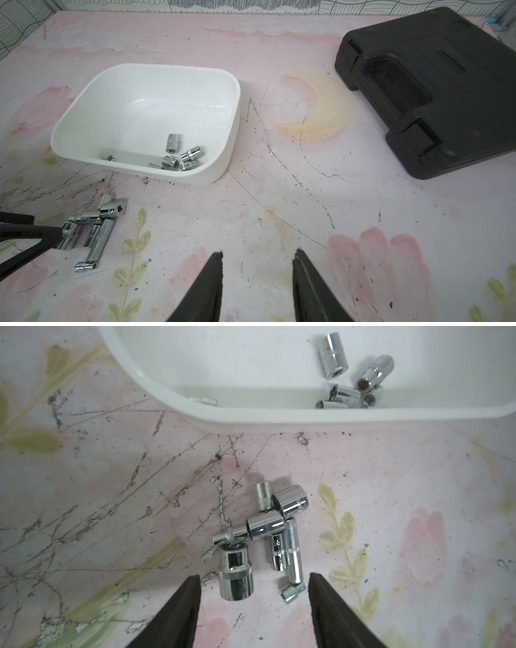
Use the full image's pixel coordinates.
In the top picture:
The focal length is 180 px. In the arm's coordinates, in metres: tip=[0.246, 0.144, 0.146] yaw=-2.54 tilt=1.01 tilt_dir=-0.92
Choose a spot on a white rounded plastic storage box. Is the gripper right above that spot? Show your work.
White rounded plastic storage box: at (145, 66)
Going straight down, the gripper lands at: (264, 269)
Gap right in the picture ≈ -0.185 m
Gap up in the picture ≈ 0.261 m
Picture right, in the arm's axes = (cos(yaw), sin(yaw)) = (cos(-2.54), sin(-2.54)) = (-0.824, -0.566)
Picture up, in the arm's axes = (-sin(yaw), cos(yaw)) = (0.566, -0.824)
Move = gap right * picture right + gap up * picture up = -0.185 * (-0.824, -0.566) + 0.261 * (0.566, -0.824) = (0.300, -0.110) m
Goal = tip + move = (0.246, 0.144) + (0.300, -0.110) = (0.546, 0.034) m
Distance to move = sqrt(0.300^2 + (-0.110)^2) = 0.320 m
Lined up (within 0.02 m)? 0.320 >= 0.02, so no
